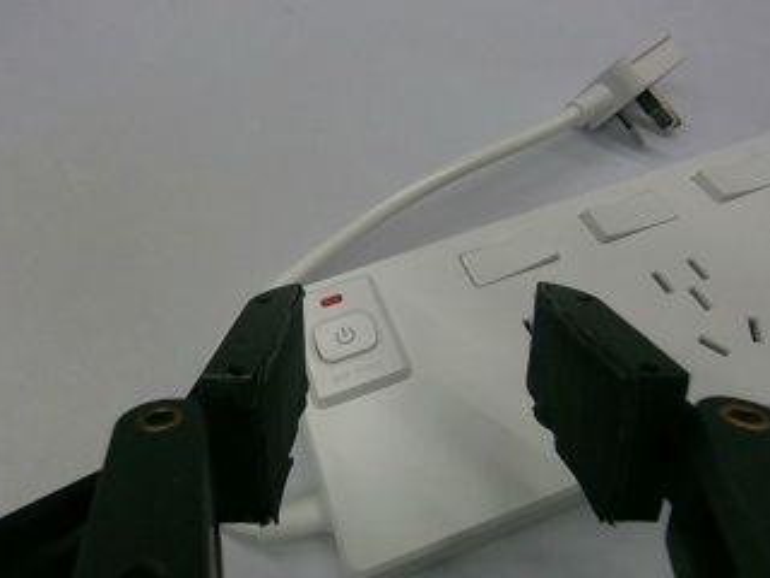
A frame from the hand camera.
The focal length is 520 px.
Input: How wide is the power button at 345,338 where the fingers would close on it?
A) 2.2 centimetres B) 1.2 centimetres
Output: B)
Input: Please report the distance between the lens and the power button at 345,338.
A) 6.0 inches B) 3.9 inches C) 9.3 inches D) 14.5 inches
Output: A)
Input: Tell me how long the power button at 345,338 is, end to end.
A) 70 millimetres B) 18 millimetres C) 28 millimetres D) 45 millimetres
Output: B)
